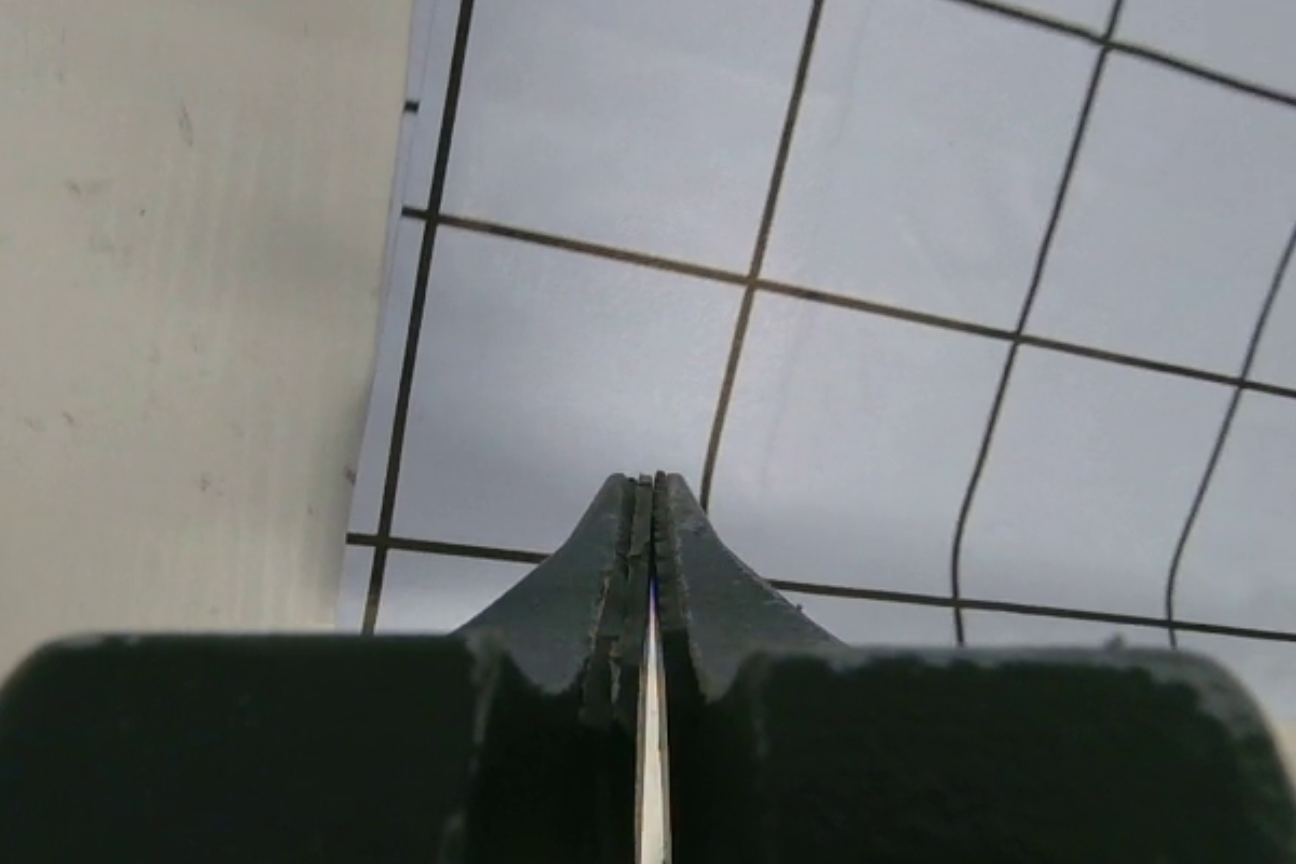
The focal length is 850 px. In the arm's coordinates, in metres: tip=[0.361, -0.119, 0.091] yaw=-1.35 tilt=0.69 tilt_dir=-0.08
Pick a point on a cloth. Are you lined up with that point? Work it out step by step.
Cloth: pixel (575, 383)
Where the gripper would land if it went straight down: (586, 395)
Offset right in the picture ≈ -0.002 m
Offset up in the picture ≈ 0.004 m
Picture right, in the arm's axes = (cos(yaw), sin(yaw)) = (cos(-1.35), sin(-1.35)) = (0.219, -0.976)
Picture up, in the arm's axes = (-sin(yaw), cos(yaw)) = (0.976, 0.219)
Move = offset right * picture right + offset up * picture up = -0.002 * (0.219, -0.976) + 0.004 * (0.976, 0.219) = (0.003, 0.003) m
Target = tip + move = (0.361, -0.119) + (0.003, 0.003) = (0.364, -0.116) m
Distance to move = sqrt(0.003^2 + 0.003^2) = 0.004 m
Lined up (within 0.02 m)? 0.004 < 0.02, so yes
